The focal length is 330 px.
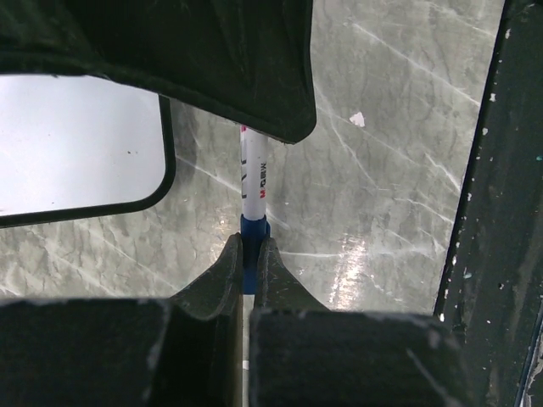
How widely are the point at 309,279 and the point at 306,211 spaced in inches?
1.76

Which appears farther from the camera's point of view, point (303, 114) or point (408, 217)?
point (408, 217)

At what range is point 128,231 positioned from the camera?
22.2cm

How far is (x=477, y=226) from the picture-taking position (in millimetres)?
208

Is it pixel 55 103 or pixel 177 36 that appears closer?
pixel 177 36

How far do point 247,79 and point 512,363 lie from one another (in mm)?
244

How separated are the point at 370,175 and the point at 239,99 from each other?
136mm

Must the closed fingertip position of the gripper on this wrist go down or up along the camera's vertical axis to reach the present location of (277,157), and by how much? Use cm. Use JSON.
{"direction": "up", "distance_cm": 4.9}

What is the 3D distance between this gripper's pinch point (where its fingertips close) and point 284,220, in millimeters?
68

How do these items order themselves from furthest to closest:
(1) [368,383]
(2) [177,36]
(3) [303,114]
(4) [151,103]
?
(4) [151,103]
(3) [303,114]
(2) [177,36]
(1) [368,383]

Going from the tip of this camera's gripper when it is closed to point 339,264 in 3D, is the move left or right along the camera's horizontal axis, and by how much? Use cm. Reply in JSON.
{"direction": "right", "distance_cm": 5.1}

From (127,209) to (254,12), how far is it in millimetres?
131

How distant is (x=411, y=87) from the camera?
20.4cm

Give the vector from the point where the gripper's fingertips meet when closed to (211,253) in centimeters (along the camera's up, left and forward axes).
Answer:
(-1.4, 3.3, 7.1)

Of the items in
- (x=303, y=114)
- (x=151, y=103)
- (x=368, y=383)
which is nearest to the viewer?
(x=368, y=383)

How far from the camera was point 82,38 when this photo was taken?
0.191ft

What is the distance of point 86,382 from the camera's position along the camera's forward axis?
0.099ft

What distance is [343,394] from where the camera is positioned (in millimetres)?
30

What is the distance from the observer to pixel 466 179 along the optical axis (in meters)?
0.21

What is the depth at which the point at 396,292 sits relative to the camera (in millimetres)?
216

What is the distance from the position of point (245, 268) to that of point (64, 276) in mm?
184

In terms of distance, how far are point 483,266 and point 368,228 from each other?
77mm

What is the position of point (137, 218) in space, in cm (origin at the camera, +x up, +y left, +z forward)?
(-0.8, 8.9, 22.1)

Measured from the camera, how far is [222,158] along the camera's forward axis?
0.703ft

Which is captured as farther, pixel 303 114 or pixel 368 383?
pixel 303 114

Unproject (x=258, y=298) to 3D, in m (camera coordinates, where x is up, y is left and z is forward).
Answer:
(-0.024, 0.003, 0.085)

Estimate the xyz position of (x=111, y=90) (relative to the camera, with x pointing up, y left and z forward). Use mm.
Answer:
(61, 84, 174)
